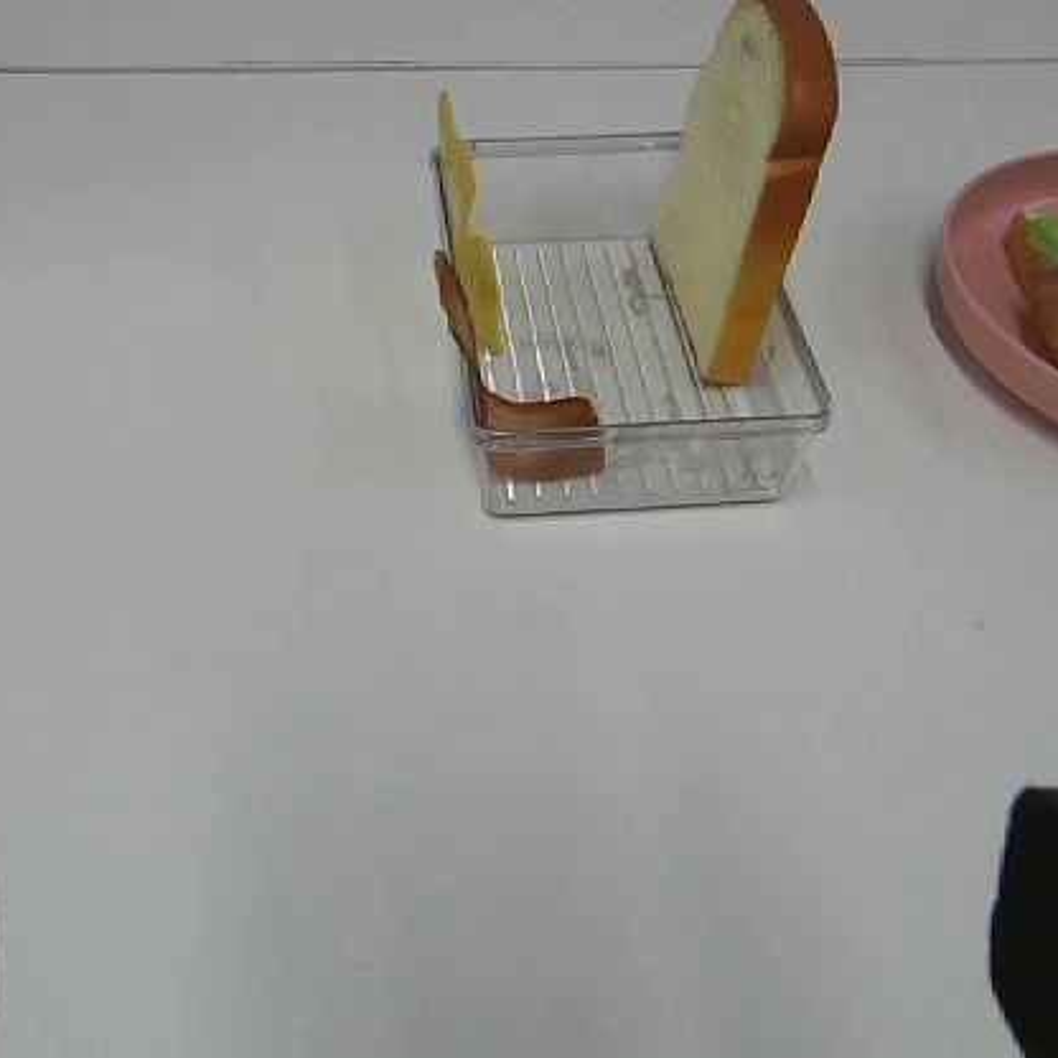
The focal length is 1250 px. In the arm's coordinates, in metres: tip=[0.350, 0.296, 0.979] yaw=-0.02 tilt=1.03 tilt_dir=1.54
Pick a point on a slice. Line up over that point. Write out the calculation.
Slice: at (759, 125)
Going straight down, the gripper lands: below the picture
Offset right in the picture ≈ 0.106 m
Offset up in the picture ≈ 0.364 m
Picture right, in the arm's axes = (cos(yaw), sin(yaw)) = (cos(-0.02), sin(-0.02)) = (1.000, -0.020)
Picture up, in the arm's axes = (-sin(yaw), cos(yaw)) = (0.020, 1.000)
Move = offset right · picture right + offset up · picture up = 0.106 · (1.000, -0.020) + 0.364 · (0.020, 1.000) = (0.113, 0.362) m
Goal = tip + move = (0.350, 0.296) + (0.113, 0.362) = (0.463, 0.658) m
Length of the move = √(0.113² + 0.362²) = 0.379 m
Lined up to begin with (within 0.02 m)? 0.379 ≥ 0.02, so no
